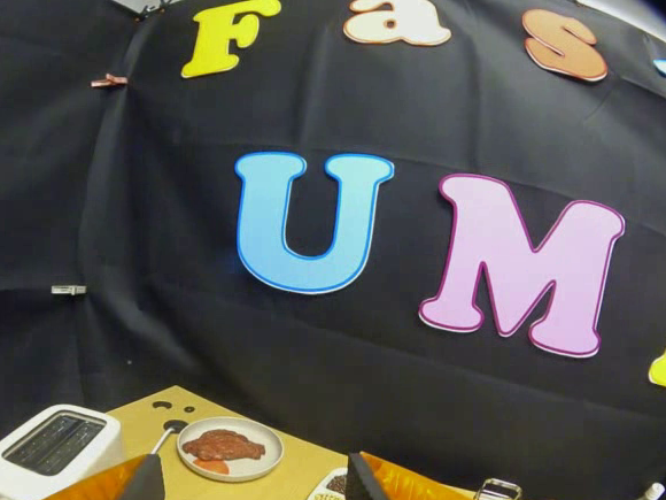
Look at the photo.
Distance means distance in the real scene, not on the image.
Estimate the distance that separates the spot at (533, 385) and the spot at (535, 177). 41.1 cm
State how much farther from the camera the spot at (426, 84) is than the spot at (533, 385). 9.4 cm
Tell me the distance from the viewpoint to the spot at (496, 206). 60.5 cm
Depth to the spot at (264, 156), please. 75.9 cm
How far is the spot at (496, 206) to the spot at (426, 84)? 30.0 cm
What depth does the camera see the spot at (535, 177) at? 58.7 cm
how far is the spot at (264, 156) from the spot at (536, 148) in real life 53.3 cm
